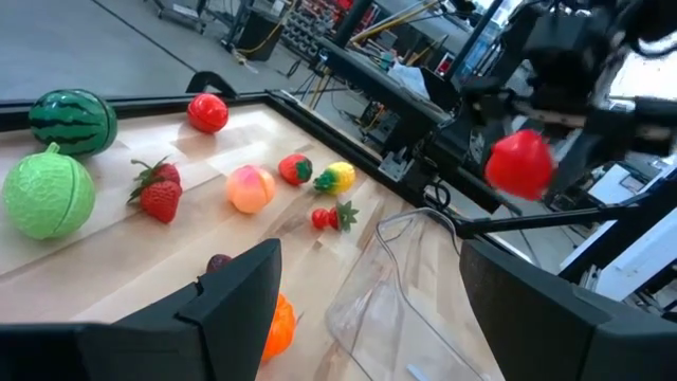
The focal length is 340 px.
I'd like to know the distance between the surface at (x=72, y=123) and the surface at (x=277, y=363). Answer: approximately 258 millimeters
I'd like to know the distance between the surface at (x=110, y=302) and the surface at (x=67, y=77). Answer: approximately 2233 millimeters
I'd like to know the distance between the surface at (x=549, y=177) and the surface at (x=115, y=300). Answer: approximately 343 millimeters
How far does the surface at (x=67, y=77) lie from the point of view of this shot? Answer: approximately 1858 millimeters
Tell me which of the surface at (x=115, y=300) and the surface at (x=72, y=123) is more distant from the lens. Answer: the surface at (x=72, y=123)
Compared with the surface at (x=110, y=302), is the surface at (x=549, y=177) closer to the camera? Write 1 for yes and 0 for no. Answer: 0
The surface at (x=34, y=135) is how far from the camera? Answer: approximately 286 millimeters
